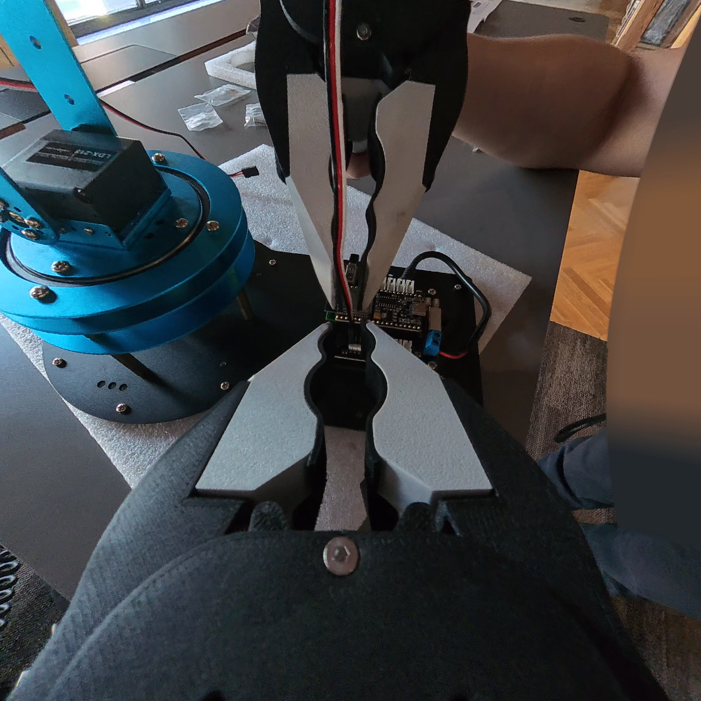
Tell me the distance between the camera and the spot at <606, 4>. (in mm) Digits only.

4135

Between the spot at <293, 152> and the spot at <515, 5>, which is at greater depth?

spot at <515, 5>

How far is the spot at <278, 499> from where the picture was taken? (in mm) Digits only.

67

